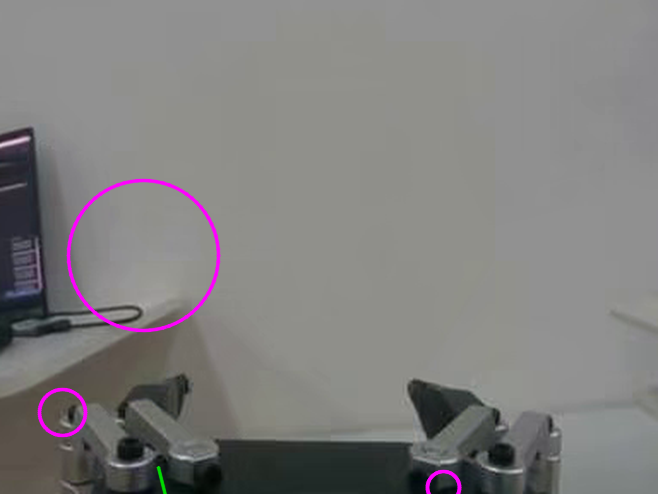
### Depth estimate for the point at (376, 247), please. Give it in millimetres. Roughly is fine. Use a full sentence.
From the lens, the point at (376, 247) is about 736 millimeters away.

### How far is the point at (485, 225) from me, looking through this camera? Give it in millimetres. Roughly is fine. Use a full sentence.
The scene depth at the point at (485, 225) is 717 millimeters.

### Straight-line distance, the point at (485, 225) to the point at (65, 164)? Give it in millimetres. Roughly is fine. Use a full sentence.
The direct distance between the point at (485, 225) and the point at (65, 164) works out to 587 millimeters.

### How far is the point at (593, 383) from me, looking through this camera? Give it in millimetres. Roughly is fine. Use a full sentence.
From the look of it, the point at (593, 383) is 708 millimeters from the camera.

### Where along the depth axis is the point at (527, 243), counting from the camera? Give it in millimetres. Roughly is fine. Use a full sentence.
The camera's distance to the point at (527, 243) comes out to 711 millimeters.

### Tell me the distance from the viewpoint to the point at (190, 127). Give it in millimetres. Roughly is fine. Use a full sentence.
From the viewpoint of this photo, the point at (190, 127) is 764 millimeters away.

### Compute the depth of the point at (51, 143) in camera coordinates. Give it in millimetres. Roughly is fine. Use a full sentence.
From the viewpoint of this photo, the point at (51, 143) is 794 millimeters away.

